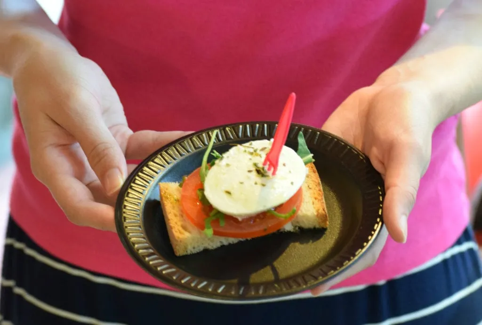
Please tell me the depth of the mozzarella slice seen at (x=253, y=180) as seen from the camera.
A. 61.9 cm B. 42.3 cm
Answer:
B
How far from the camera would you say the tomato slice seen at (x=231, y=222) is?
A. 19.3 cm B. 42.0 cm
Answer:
B
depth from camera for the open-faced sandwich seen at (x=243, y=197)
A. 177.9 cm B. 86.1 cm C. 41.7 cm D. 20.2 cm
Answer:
C
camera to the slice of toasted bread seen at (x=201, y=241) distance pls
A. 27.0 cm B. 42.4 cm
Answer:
B
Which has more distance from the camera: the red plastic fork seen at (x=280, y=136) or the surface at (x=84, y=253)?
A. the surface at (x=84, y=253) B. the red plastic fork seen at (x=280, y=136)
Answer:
A
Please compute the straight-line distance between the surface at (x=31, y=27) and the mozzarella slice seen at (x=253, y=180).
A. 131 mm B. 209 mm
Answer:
B
